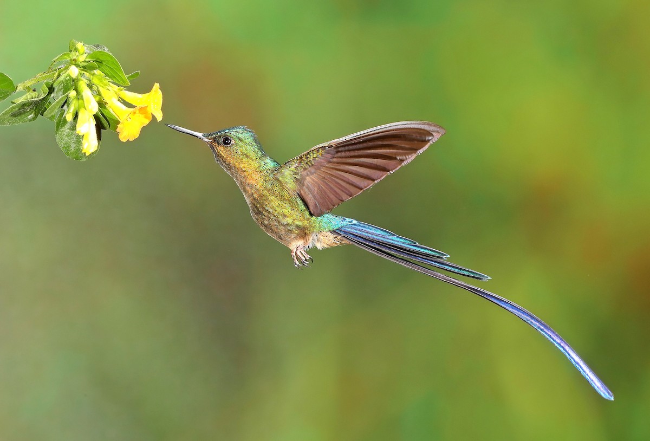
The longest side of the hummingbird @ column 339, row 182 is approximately 17.2 cm.
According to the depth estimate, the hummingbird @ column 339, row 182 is 30.8 cm from the camera.
